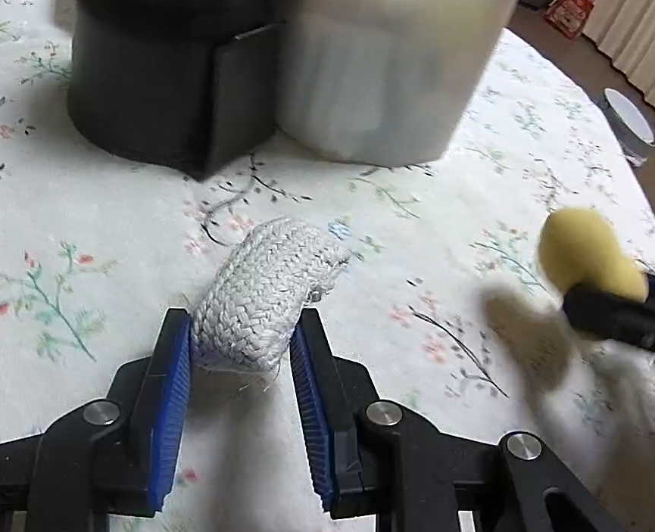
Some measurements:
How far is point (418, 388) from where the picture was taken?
16.1 cm from the camera.

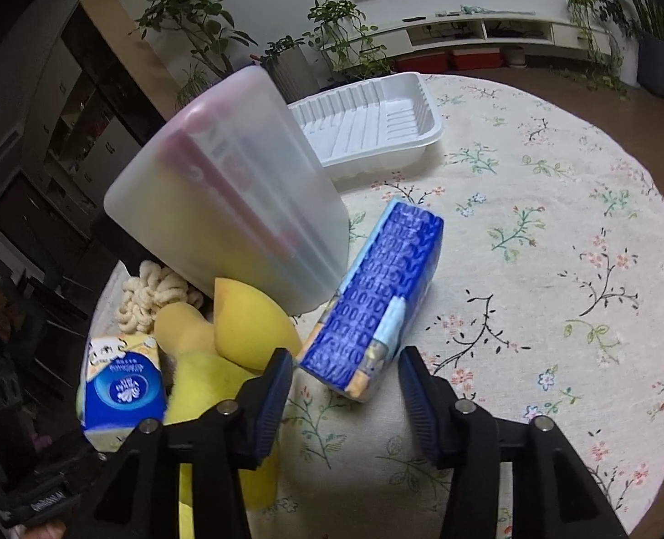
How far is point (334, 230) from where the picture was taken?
16.1 cm from the camera.

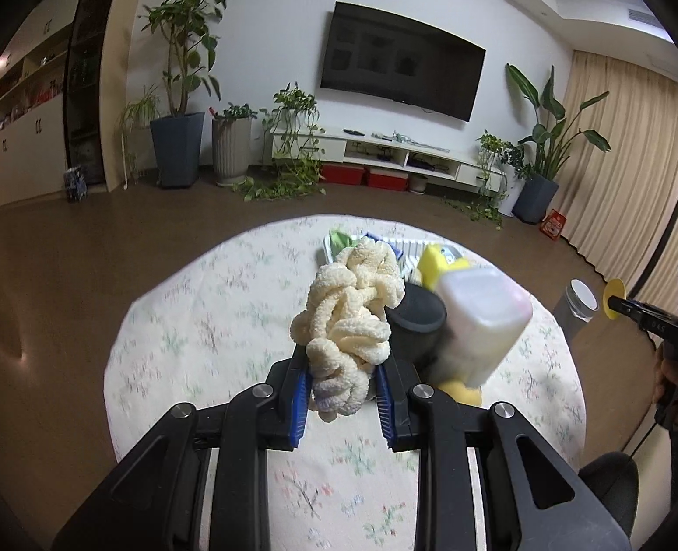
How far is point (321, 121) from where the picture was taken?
186.7 cm from the camera.

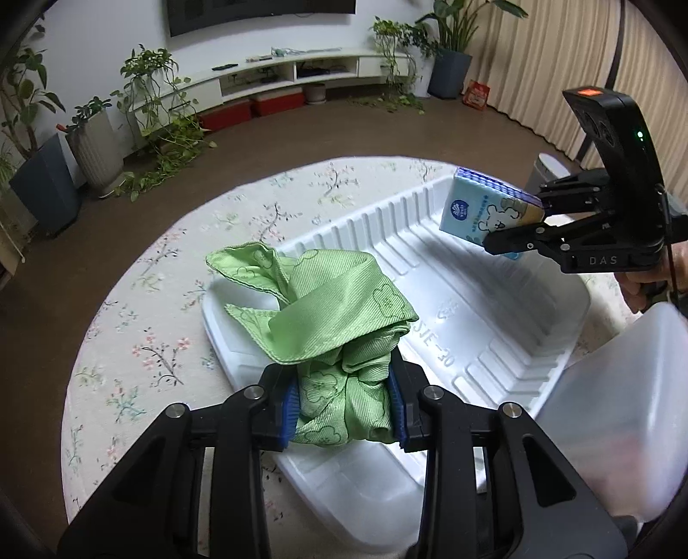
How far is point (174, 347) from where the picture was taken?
16.4 cm from the camera.

